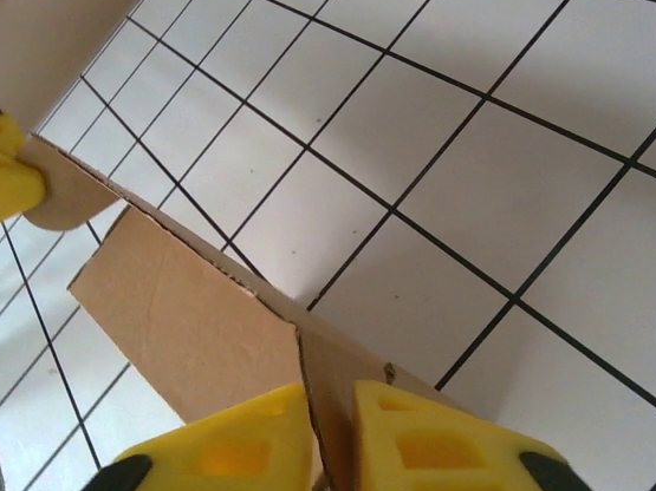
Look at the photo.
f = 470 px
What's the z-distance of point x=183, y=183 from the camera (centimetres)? 43.5 cm
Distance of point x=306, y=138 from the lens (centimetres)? 38.2 cm
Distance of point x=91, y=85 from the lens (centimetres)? 58.9 cm
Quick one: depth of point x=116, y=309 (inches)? 7.5 in
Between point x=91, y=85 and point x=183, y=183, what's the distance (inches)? 10.7 in
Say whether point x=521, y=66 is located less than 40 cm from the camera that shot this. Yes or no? yes
